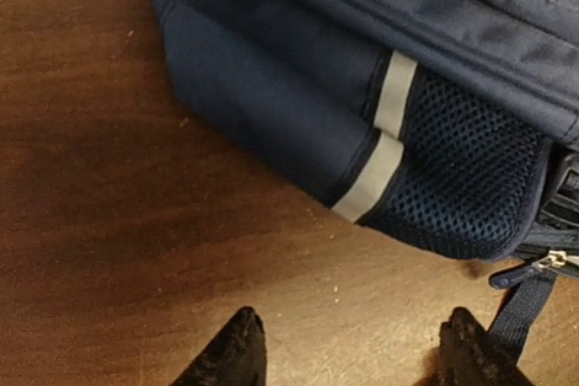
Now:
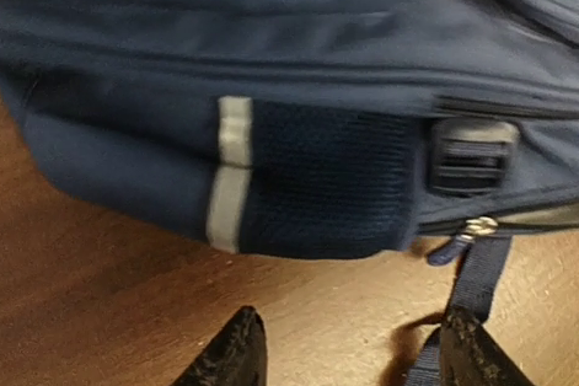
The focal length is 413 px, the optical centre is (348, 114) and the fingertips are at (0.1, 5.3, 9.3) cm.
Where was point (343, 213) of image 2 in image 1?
[468, 213]
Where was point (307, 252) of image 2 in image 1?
[423, 241]
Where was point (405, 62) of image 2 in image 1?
[577, 92]
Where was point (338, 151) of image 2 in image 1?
[479, 152]
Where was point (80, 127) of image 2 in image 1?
[237, 38]
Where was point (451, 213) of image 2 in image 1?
[537, 239]
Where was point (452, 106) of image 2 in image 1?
out of view
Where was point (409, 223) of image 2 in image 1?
[518, 236]
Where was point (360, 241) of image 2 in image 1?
[472, 244]
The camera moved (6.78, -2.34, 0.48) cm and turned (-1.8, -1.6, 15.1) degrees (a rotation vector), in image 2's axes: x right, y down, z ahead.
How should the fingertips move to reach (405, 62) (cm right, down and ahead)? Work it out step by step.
Match in image 1: (577, 92)
Lens distortion: too large to triangulate
Estimated depth ≈ 12.8 cm
Right of the camera = (x - centre x) · depth / focal length = (405 - 348) · 12.8 / 413 = 1.8 cm
Down from the camera = (y - centre y) · depth / focal length = (62 - 114) · 12.8 / 413 = -1.6 cm
From the fingertips = (right, down, depth) - fingertips = (1.8, -1.6, 12.8) - (0.1, 5.3, 9.3) = (1.7, -6.9, 3.5) cm
Between the fingers? no
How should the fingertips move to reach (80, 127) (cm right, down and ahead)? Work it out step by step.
Match in image 1: (237, 38)
Lens distortion: too large to triangulate
Estimated depth ≈ 13.8 cm
Right of the camera ≈ -10.4 cm
Down from the camera ≈ 0.5 cm
From the fingertips = (right, down, depth) - fingertips = (-10.4, 0.5, 13.8) - (0.1, 5.3, 9.3) = (-10.5, -4.8, 4.5) cm
Between the fingers? no
